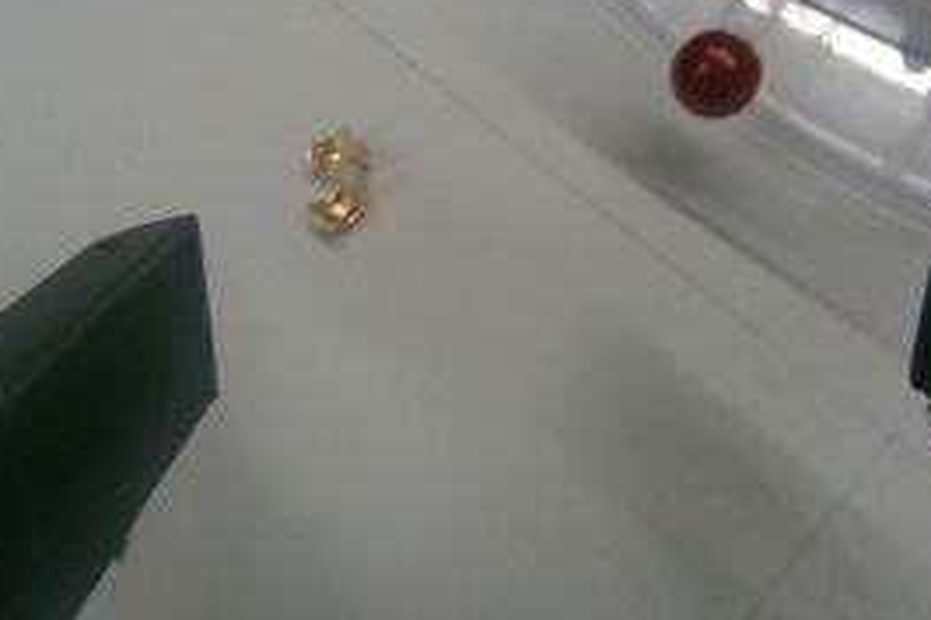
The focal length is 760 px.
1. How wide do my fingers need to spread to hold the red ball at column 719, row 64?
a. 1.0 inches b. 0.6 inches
b.
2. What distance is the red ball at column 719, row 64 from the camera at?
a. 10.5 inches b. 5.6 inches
b.
